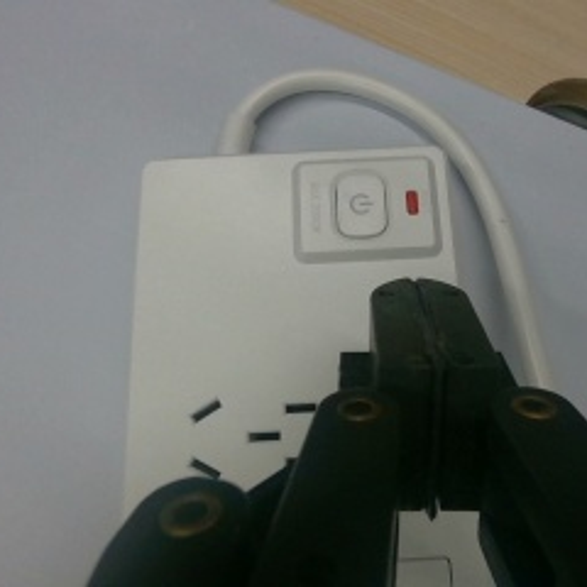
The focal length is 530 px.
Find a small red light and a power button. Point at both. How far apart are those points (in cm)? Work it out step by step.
Small red light: at (412, 201), depth ≈ 14.3 cm
Power button: at (360, 206), depth ≈ 14.3 cm
Difference in the image plane ≈ 1.4 cm
Depth difference = 14.3 − 14.3 = 0.0 cm
Straight-line distance = √(difference in the image plane² + depth difference²) = √(1.4² + 0.0²) = 1.4 cm
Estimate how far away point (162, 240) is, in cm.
14.2
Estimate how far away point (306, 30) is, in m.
0.19
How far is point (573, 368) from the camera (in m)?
0.15
